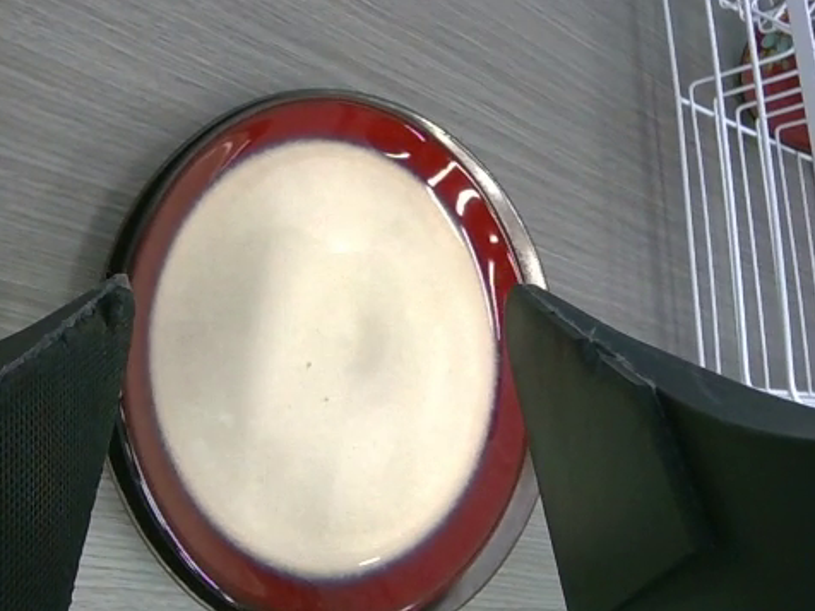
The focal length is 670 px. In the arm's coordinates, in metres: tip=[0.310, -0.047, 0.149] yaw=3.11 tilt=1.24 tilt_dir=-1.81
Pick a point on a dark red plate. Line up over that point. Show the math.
Dark red plate: at (439, 574)
Going straight down, the gripper lands at: (175, 343)
Error right in the image: about 0.110 m
Error up in the image: about -0.084 m
Image right, in the arm's axes = (cos(yaw), sin(yaw)) = (cos(3.11), sin(3.11)) = (-1.000, 0.032)
Image up, in the arm's axes = (-sin(yaw), cos(yaw)) = (-0.032, -1.000)
Move = error right * image right + error up * image up = 0.110 * (-1.000, 0.032) + (-0.084) * (-0.032, -1.000) = (-0.107, 0.088) m
Goal = tip + move = (0.310, -0.047) + (-0.107, 0.088) = (0.203, 0.041) m
Length of the move = sqrt((-0.107)^2 + 0.088^2) = 0.139 m
Lined up before the move (within 0.02 m)? 0.139 >= 0.02, so no
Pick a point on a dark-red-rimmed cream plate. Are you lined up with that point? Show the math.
Dark-red-rimmed cream plate: at (322, 449)
Going straight down, the gripper lands at: (175, 343)
Error right in the image: about 0.068 m
Error up in the image: about -0.037 m
Image right, in the arm's axes = (cos(yaw), sin(yaw)) = (cos(3.11), sin(3.11)) = (-1.000, 0.032)
Image up, in the arm's axes = (-sin(yaw), cos(yaw)) = (-0.032, -1.000)
Move = error right * image right + error up * image up = 0.068 * (-1.000, 0.032) + (-0.037) * (-0.032, -1.000) = (-0.067, 0.039) m
Goal = tip + move = (0.310, -0.047) + (-0.067, 0.039) = (0.243, -0.008) m
Length of the move = sqrt((-0.067)^2 + 0.039^2) = 0.078 m
Lined up (within 0.02 m)? 0.078 >= 0.02, so no
